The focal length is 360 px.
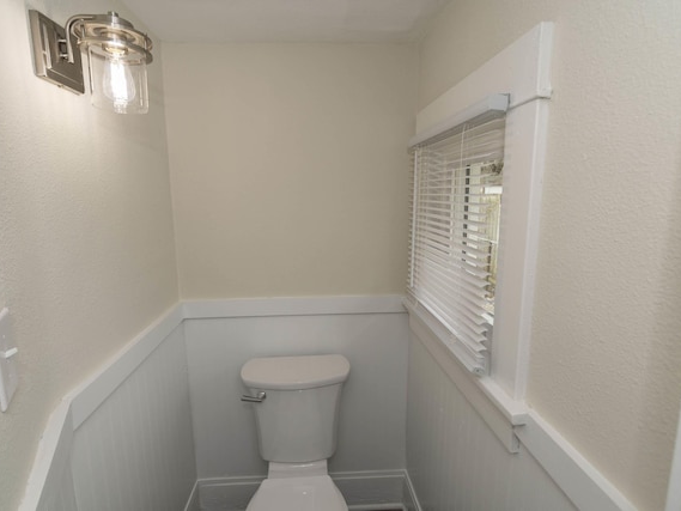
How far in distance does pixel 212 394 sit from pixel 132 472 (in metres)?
0.57

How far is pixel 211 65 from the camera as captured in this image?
1.47 m

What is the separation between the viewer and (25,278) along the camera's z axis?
2.23ft

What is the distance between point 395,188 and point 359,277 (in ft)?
1.42

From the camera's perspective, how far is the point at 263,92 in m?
1.50

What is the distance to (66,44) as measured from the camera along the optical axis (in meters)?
0.80

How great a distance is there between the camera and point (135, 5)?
1.16 meters

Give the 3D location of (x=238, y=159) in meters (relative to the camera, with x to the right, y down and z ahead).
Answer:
(-0.44, -0.41, 1.53)

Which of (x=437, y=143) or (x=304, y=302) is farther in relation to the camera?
(x=304, y=302)

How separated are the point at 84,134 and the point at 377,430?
1.70 metres

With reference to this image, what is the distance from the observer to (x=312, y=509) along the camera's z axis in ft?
4.34

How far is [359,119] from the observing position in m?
1.55

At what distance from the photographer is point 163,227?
1439 millimetres

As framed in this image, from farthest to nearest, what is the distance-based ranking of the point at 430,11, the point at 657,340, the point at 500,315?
the point at 430,11
the point at 500,315
the point at 657,340

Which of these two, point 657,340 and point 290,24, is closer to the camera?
point 657,340

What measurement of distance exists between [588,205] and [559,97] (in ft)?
0.74

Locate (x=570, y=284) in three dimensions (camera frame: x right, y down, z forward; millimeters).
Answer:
(430, 54, 685)

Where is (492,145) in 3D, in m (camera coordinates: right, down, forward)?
(0.40, -0.29, 0.95)

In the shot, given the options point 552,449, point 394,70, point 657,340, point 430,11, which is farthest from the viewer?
point 394,70

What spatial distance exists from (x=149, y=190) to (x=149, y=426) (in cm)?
85

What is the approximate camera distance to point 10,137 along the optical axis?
25.4 inches

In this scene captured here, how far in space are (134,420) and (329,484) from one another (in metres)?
0.79

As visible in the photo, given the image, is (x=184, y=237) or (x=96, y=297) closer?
(x=96, y=297)
